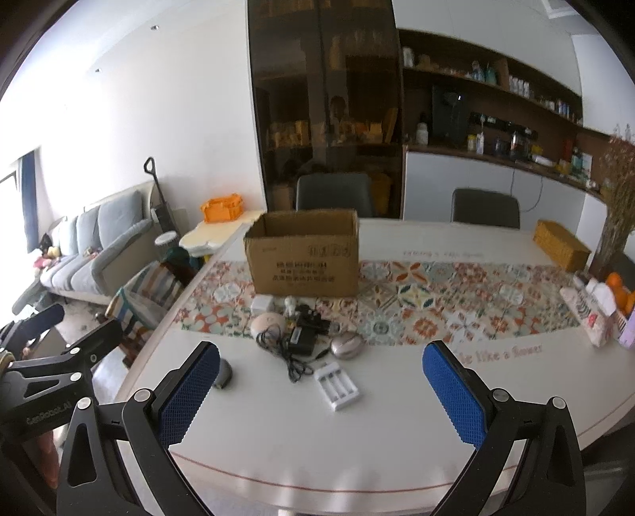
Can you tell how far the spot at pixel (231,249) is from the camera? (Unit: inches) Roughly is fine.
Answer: 31 inches.
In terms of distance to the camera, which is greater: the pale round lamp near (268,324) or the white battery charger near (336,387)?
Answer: The pale round lamp.
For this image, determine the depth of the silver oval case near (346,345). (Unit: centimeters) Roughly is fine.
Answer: 39 centimeters.
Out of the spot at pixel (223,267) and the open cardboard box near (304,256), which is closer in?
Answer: The open cardboard box near (304,256).
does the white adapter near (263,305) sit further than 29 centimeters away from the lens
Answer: Yep.
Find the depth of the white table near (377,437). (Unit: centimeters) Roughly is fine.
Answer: 28 centimeters.
